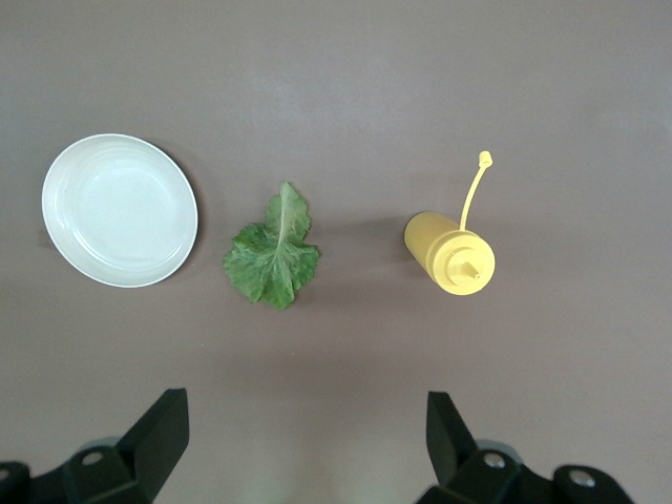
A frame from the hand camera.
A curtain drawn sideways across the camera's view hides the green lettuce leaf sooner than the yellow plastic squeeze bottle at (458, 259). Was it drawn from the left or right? left
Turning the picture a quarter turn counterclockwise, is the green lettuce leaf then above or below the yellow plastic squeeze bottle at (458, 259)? below
